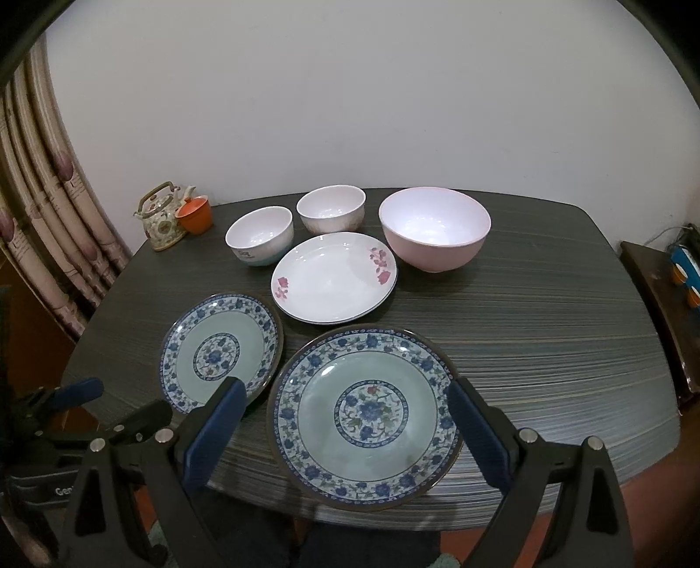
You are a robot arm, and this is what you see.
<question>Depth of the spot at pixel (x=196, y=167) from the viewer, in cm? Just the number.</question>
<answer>54.4</answer>
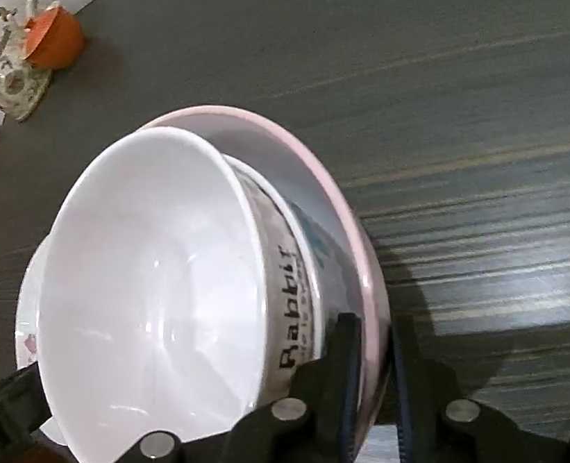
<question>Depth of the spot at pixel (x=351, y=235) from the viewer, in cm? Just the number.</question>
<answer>11.7</answer>
